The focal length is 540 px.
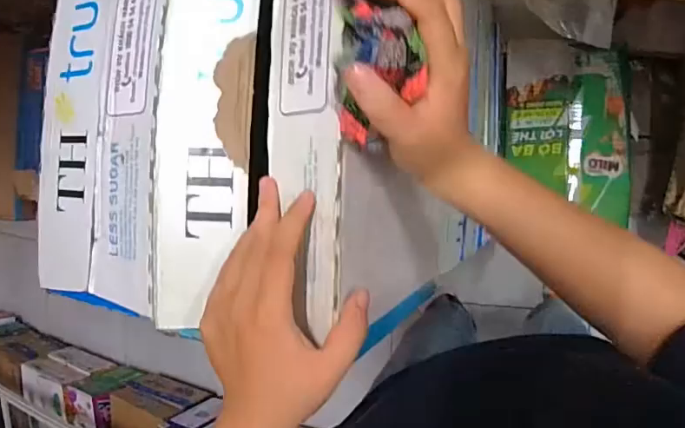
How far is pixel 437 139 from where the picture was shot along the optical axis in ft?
0.877

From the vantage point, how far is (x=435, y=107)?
0.263 meters

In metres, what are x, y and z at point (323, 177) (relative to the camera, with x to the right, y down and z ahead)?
(-0.010, -0.020, 0.286)

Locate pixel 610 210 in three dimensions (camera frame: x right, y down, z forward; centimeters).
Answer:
(51.2, -0.3, 93.3)

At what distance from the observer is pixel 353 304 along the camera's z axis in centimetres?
28.3

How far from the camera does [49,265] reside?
372mm

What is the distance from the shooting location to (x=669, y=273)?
284 millimetres

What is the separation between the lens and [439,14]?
0.248m

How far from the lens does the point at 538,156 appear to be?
98.5 centimetres

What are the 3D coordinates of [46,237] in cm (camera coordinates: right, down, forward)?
(-23.3, 2.1, 37.3)

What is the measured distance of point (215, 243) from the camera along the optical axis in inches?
13.03

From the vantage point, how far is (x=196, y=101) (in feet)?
1.066
